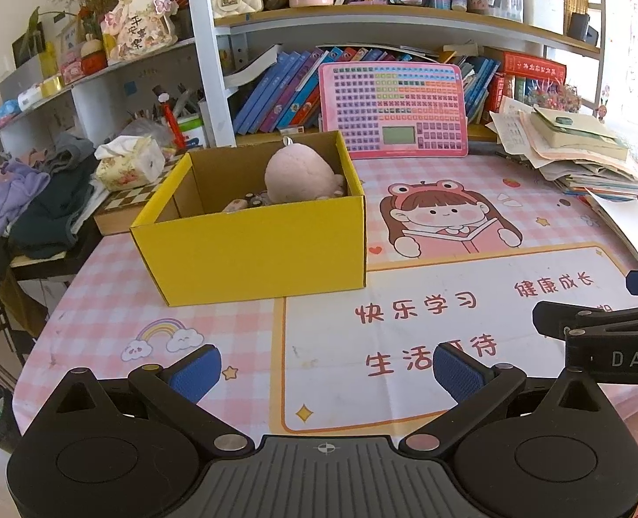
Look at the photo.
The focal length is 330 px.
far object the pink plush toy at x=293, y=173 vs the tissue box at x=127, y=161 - the tissue box
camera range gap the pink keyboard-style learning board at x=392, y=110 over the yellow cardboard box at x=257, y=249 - 0.308 m
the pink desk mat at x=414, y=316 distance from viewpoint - 0.332 m
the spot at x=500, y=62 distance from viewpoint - 0.596 m
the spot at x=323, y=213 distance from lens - 0.303 m
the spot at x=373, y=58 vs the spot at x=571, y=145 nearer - the spot at x=571, y=145
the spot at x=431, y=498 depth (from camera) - 0.042 m
